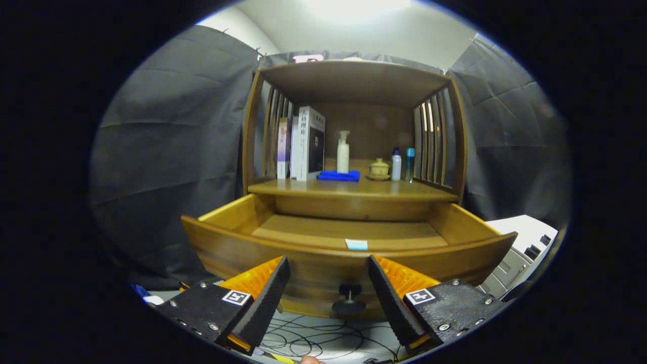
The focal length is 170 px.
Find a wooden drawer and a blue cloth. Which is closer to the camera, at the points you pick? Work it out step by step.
Wooden drawer: pixel (241, 224), depth ~ 32.1 cm
Blue cloth: pixel (329, 175), depth ~ 55.3 cm
Compare the depths: 32.1 < 55.3
Closer: wooden drawer
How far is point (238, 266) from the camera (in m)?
0.17
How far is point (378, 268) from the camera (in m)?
0.11
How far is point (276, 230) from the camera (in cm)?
39.3
